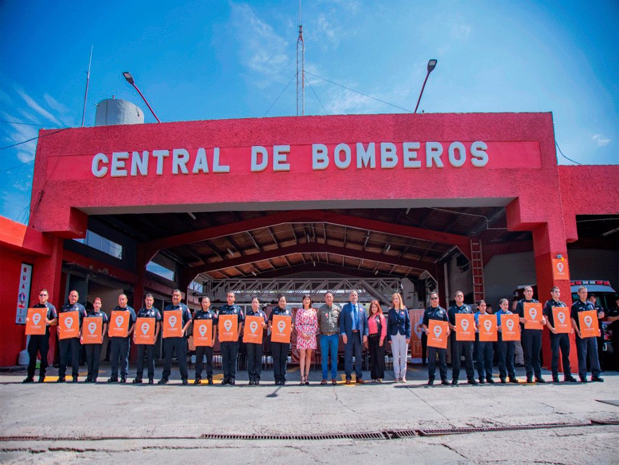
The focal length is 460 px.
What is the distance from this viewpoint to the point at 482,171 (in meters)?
12.1

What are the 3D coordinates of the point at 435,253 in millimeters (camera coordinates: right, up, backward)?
(6470, -1071, -23750)

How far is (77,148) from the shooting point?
12891mm

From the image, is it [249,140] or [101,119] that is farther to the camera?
[101,119]

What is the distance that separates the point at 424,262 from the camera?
2495cm

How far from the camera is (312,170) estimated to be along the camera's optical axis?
40.2ft

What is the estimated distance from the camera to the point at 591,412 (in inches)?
241

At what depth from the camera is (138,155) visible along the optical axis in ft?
41.2

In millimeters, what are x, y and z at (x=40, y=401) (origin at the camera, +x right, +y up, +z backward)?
(-4101, -2579, -7062)

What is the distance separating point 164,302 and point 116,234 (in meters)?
7.77

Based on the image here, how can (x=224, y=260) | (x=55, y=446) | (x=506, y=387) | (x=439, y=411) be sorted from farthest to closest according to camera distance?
(x=224, y=260), (x=506, y=387), (x=439, y=411), (x=55, y=446)

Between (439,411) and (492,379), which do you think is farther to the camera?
(492,379)

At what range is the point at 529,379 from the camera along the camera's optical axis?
30.4 ft

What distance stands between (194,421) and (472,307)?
40.2ft

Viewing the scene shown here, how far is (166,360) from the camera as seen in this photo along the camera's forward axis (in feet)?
30.6

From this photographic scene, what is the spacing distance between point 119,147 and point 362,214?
9.71 metres

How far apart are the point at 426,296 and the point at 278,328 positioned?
2053 cm

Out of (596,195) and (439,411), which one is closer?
(439,411)

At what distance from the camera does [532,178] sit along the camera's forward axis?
473 inches

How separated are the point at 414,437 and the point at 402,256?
21.0 meters

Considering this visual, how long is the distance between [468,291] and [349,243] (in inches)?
311

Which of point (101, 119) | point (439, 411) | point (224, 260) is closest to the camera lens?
point (439, 411)

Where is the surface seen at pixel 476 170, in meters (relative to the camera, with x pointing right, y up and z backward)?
(4.37, 1.62, -12.09)
